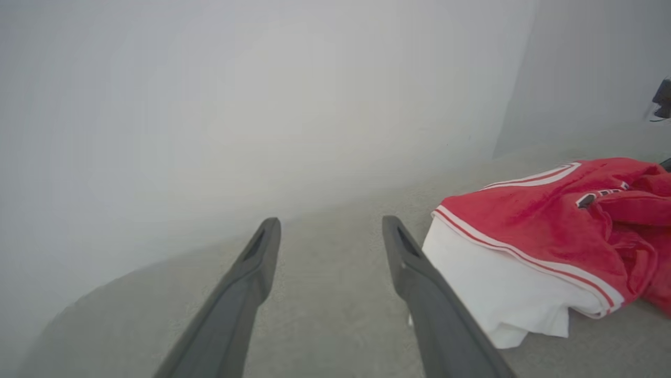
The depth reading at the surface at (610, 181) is 26 cm.
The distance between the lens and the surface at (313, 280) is 27 cm.
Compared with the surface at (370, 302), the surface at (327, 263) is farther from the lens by 5 cm.
